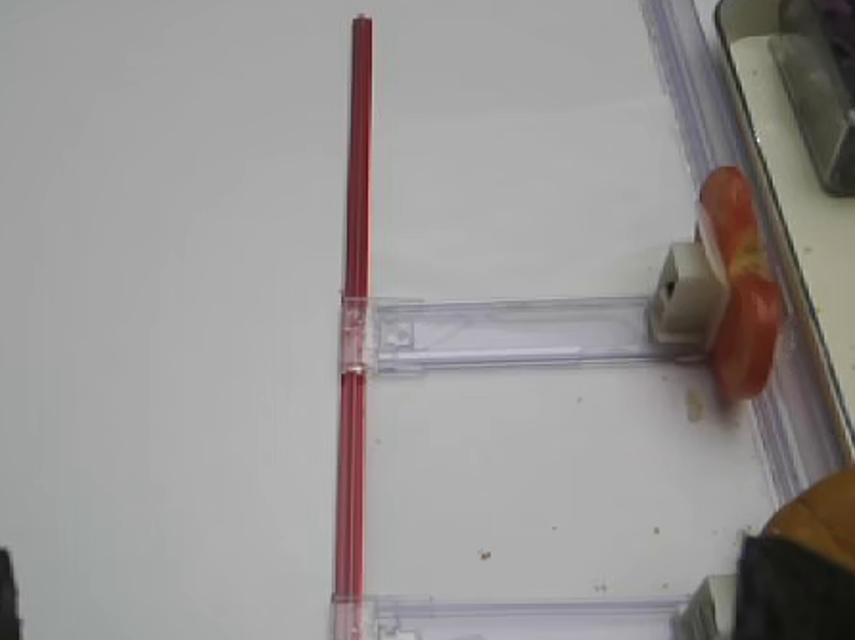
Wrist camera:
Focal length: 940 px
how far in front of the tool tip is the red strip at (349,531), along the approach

Still 8.4 inches.

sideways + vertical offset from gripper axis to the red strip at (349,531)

Move the gripper 0.3 inches left and 4.4 inches down.

